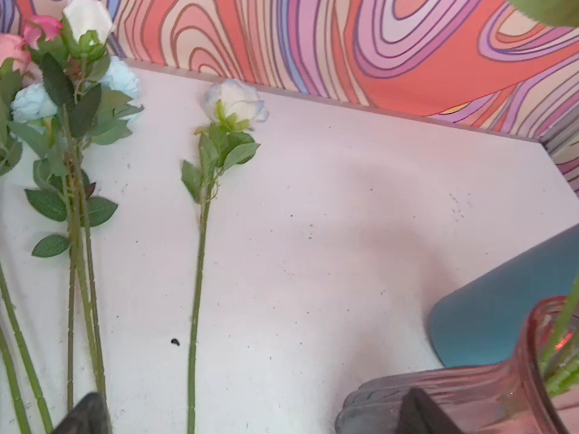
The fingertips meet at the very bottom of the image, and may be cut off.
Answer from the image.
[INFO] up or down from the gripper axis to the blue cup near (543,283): Down
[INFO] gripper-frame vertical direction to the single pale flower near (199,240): Down
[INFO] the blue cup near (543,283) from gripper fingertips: 14in
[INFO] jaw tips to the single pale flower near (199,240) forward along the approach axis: 12in
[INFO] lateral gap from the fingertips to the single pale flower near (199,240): Left by 2in
